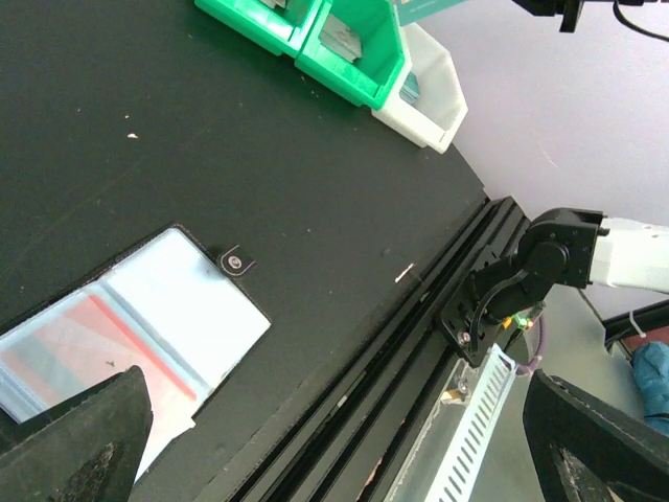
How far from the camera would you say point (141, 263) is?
9.90 inches

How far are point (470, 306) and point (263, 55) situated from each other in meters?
0.361

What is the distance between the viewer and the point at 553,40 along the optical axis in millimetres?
602

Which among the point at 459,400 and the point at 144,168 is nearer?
the point at 144,168

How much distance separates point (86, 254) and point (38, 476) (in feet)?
0.694

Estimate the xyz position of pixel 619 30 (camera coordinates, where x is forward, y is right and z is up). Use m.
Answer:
(0.560, 0.391, 0.308)

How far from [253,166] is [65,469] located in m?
0.317

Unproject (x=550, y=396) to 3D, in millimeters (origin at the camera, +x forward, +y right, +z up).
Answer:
(85, 45, -30)

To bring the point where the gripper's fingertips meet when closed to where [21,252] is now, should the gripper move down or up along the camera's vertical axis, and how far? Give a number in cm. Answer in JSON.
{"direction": "up", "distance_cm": 3.4}

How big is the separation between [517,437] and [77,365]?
1.330 ft

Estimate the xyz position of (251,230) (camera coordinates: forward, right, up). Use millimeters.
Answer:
(329, -67, 19)

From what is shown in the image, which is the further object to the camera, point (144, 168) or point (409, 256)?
point (409, 256)

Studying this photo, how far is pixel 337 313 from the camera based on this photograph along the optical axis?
34.6cm

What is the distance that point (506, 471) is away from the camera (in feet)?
1.266

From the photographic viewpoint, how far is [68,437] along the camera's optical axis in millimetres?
68

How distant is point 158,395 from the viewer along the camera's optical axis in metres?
0.223

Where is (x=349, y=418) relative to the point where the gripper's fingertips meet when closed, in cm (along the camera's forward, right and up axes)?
(21.0, 1.0, -9.0)

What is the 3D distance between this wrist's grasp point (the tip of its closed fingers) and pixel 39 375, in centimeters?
17.3

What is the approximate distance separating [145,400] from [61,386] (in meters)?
0.137

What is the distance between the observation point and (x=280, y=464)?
0.894 feet

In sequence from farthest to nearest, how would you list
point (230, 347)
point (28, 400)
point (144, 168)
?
point (144, 168), point (230, 347), point (28, 400)

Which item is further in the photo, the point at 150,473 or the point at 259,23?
the point at 259,23

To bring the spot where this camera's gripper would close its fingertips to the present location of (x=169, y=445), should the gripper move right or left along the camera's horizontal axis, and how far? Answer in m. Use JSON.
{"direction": "left", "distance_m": 0.092}

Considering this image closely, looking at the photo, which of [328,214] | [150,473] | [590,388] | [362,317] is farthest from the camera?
[590,388]

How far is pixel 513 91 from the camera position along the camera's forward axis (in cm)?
65.4

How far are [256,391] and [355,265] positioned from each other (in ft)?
0.520

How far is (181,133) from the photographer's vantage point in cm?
33.0
